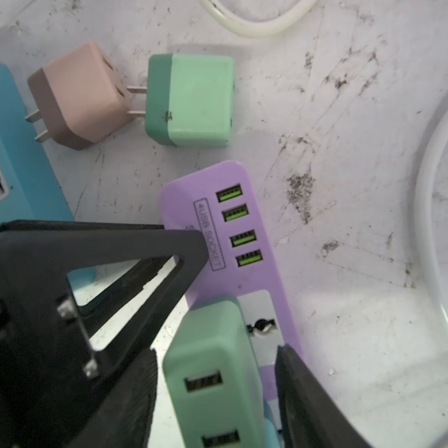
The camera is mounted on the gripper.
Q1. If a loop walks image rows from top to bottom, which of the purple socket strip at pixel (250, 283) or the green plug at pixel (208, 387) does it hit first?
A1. The purple socket strip.

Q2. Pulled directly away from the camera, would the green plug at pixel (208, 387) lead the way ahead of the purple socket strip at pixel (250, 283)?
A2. No.

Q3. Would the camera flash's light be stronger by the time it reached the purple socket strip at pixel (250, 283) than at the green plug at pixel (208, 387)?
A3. No.

